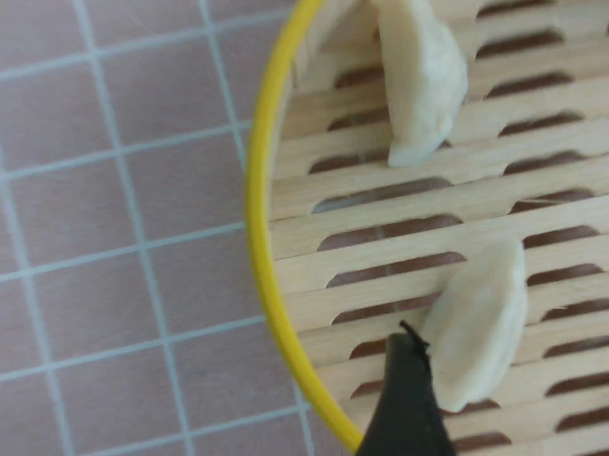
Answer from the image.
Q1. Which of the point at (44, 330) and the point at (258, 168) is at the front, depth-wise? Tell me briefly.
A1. The point at (258, 168) is nearer.

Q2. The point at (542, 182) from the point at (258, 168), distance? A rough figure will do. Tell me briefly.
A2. I get 102mm.

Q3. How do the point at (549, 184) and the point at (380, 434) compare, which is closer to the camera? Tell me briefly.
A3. The point at (380, 434) is in front.

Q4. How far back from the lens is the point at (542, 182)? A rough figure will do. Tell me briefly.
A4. Close to 196mm.

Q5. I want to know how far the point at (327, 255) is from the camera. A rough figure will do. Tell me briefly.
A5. About 197mm.

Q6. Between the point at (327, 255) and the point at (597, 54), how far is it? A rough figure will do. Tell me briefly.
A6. It comes to 114mm.

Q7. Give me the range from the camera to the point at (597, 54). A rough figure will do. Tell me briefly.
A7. The point at (597, 54) sits about 191mm away.

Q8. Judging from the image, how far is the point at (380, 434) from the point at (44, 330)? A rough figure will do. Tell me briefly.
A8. My estimate is 181mm.

